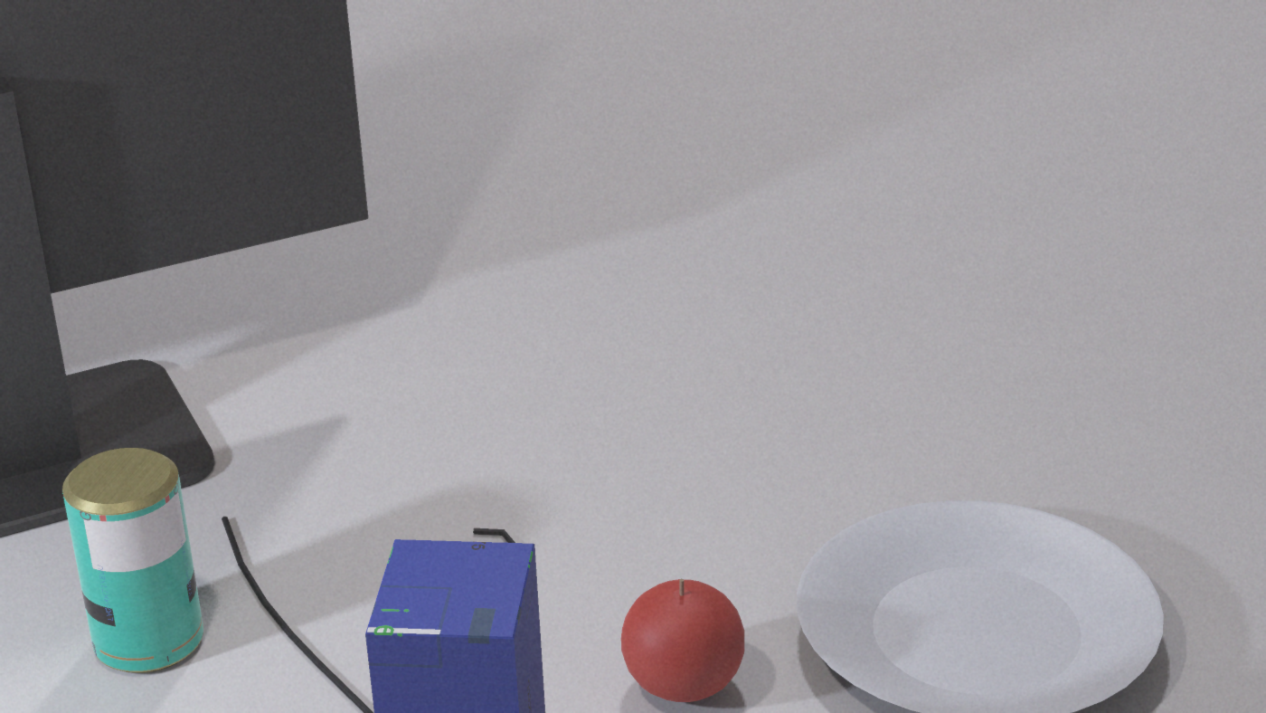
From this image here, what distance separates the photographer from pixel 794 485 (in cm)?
147.5

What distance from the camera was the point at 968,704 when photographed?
4.145 feet

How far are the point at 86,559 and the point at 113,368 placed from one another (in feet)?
1.138

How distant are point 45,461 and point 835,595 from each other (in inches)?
21.38

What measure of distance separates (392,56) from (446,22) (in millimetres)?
92

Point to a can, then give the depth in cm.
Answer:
(134, 559), 128.0 cm

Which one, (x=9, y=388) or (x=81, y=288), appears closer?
(x=9, y=388)

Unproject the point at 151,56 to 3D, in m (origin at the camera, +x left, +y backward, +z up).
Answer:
(0.308, -1.429, 0.192)

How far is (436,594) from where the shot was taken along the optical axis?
1.067 metres

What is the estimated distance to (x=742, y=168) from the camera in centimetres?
188.2

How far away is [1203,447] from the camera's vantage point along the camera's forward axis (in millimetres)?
1500

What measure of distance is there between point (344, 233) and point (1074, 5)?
0.793 m

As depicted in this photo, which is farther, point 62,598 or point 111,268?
point 111,268

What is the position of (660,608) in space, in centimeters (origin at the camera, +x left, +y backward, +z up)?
(-1.6, -126.1, -14.2)

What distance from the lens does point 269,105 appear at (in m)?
1.480

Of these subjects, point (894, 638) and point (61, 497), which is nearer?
point (894, 638)

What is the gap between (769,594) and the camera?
1374mm

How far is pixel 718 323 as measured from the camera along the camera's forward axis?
166.1 centimetres
